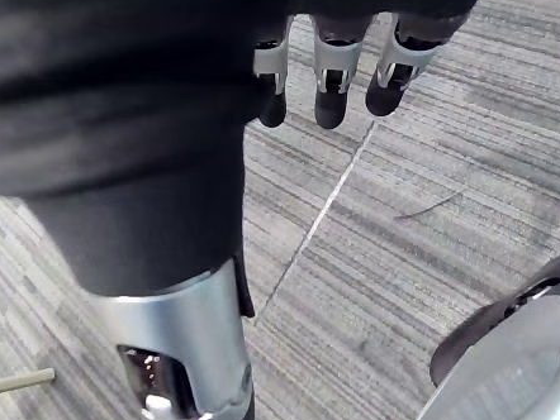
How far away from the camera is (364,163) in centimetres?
50.7

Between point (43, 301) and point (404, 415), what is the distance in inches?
26.43

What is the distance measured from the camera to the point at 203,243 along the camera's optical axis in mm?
63

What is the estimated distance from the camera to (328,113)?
7.45 inches

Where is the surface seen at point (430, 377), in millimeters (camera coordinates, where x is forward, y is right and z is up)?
(427, 166, -186)

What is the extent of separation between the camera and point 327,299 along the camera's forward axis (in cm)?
49.1

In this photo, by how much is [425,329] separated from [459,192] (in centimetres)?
16.2

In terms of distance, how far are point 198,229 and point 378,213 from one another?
44.7cm

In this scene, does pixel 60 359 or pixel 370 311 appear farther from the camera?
pixel 60 359

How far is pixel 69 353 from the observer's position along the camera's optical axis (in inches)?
26.62

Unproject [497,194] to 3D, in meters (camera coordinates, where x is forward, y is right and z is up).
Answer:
(0.435, 0.241, 0.018)

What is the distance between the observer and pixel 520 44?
45.3cm

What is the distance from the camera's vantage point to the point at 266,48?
133 millimetres

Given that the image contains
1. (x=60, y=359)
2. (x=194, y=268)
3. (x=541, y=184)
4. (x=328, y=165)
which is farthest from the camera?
(x=60, y=359)

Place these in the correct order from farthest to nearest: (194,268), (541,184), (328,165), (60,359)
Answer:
(60,359) → (328,165) → (541,184) → (194,268)

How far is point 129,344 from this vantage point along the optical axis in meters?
0.065

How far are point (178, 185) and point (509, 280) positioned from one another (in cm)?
44.7

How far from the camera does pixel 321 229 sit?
0.511 m

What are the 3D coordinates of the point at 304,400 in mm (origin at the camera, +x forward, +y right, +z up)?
(481, 31, -240)

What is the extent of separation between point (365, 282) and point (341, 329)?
0.066 metres

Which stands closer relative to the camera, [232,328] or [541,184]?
[232,328]

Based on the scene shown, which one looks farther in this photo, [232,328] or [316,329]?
[316,329]
